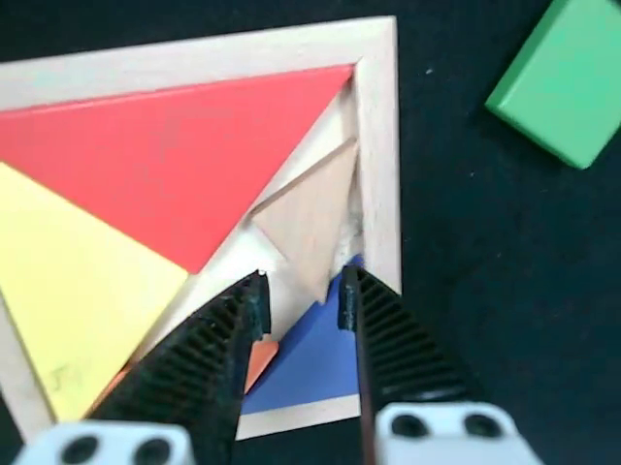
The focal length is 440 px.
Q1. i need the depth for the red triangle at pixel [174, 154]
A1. 0.112 meters or so.

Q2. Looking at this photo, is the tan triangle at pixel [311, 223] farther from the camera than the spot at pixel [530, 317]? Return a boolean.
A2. False

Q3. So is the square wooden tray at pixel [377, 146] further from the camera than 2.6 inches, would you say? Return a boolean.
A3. True

